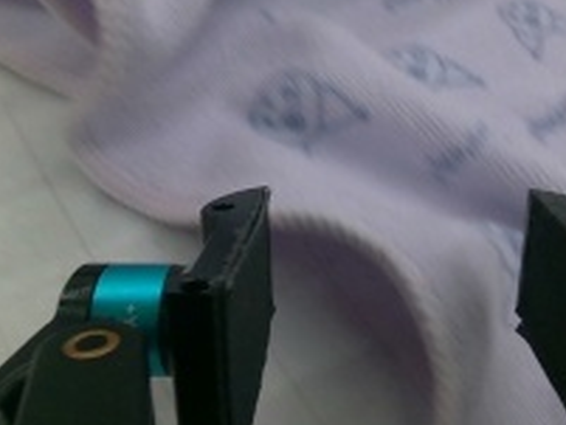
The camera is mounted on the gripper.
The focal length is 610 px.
Out of point x=15, y=52 and point x=68, y=336, the one further from the camera is point x=15, y=52.
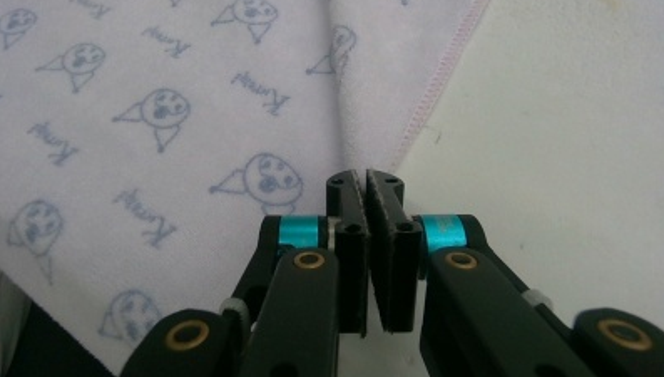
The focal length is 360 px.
Out of point x=464, y=149 and point x=221, y=290, the one further from the camera is point x=464, y=149.
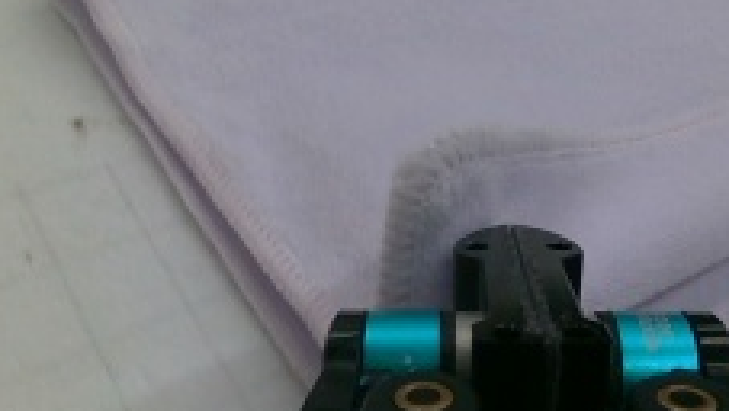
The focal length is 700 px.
Out of point x=711, y=216 and point x=367, y=383, the one further from the camera is point x=711, y=216.
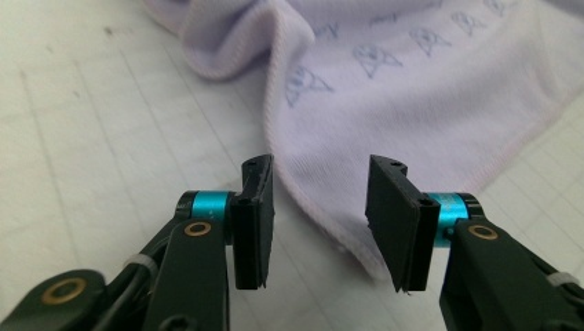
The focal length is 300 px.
Out of point x=382, y=298 and point x=557, y=229, the one further from the camera is point x=557, y=229.
